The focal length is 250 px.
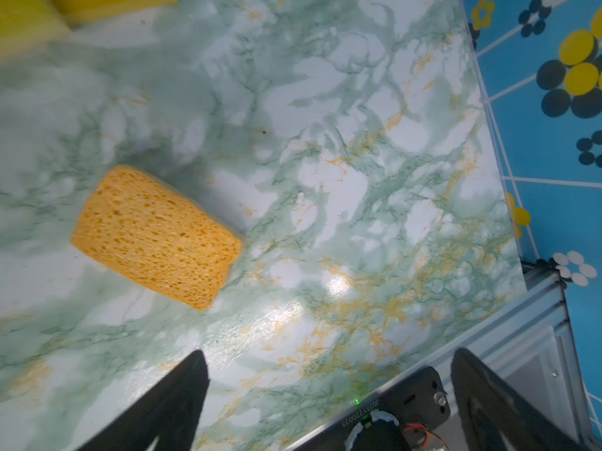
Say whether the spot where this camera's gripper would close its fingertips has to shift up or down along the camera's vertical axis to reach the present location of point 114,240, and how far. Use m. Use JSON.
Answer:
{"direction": "up", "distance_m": 0.039}

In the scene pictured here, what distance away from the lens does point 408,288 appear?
0.954ft

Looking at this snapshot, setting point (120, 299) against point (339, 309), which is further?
point (339, 309)

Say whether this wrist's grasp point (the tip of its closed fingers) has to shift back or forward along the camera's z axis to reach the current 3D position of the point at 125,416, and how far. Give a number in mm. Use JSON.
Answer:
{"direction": "back", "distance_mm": 25}

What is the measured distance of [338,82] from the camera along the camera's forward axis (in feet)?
0.839

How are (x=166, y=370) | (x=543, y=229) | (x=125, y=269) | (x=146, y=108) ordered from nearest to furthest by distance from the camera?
1. (x=125, y=269)
2. (x=146, y=108)
3. (x=166, y=370)
4. (x=543, y=229)

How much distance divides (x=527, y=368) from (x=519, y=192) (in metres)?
0.232

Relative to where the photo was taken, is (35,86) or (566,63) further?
(566,63)

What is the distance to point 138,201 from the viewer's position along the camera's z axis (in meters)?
0.203

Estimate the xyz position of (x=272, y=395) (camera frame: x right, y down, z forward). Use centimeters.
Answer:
(-2.8, 16.7, 27.1)

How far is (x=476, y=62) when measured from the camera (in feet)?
1.049

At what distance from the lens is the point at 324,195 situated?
0.862 feet

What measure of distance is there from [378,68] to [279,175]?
15.2 centimetres

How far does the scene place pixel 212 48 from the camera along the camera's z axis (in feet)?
0.763

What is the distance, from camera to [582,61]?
0.235 metres

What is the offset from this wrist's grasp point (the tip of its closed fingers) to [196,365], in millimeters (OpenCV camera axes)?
(-46, -2, 1)

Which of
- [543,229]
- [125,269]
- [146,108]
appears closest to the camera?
[125,269]

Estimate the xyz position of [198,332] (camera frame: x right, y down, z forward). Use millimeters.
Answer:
(-97, 95, 252)

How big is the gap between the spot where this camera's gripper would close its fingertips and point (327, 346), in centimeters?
19.8

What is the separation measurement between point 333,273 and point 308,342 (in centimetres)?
7.4

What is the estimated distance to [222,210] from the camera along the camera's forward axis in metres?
0.246

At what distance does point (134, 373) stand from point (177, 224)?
0.142 metres

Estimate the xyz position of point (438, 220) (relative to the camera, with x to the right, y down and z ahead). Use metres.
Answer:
(0.166, -0.006, 0.291)

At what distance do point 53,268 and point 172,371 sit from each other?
21.4 centimetres

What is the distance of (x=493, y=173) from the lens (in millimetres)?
300

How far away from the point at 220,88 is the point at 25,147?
0.155m
